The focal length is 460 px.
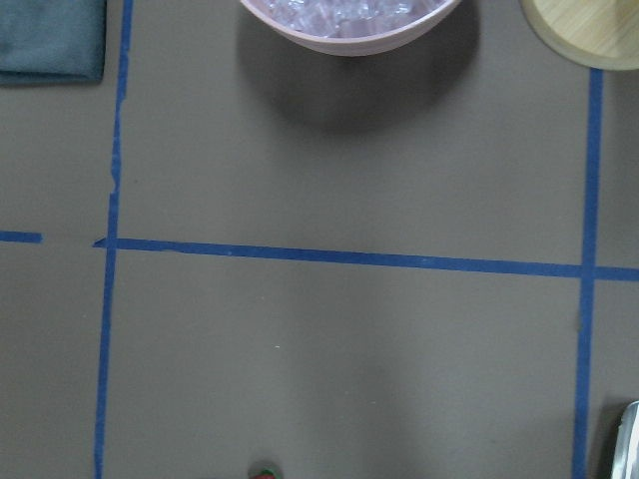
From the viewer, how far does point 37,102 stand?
0.434 m

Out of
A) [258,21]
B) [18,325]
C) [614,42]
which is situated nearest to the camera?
[614,42]

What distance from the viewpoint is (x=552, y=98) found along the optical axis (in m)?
0.360

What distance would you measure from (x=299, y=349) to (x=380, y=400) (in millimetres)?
78

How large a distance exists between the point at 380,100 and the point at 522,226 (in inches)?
5.98

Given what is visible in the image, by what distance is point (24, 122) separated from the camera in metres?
0.436

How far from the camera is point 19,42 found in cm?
42.1

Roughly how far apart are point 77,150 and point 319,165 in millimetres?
228

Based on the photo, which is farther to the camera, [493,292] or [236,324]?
[236,324]

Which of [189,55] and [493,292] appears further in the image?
[189,55]

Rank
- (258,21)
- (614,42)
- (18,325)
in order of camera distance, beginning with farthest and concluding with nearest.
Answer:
(18,325)
(258,21)
(614,42)

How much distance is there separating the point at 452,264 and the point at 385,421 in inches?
5.45

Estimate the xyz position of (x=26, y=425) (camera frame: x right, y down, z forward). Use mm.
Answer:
(-275, 175, 428)

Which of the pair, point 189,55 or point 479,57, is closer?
point 479,57

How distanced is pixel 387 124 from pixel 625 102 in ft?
0.592

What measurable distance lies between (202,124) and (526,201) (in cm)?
27.9

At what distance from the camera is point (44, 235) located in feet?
1.411

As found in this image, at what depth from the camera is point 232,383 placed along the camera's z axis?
1.302 ft

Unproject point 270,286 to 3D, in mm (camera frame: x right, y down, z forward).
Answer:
(-43, 42, 393)

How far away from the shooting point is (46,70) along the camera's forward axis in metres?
0.415

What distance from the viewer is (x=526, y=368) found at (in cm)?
35.9

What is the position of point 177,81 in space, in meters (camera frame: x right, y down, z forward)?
(-0.128, -0.140, 0.411)

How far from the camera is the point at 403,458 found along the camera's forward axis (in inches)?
14.66
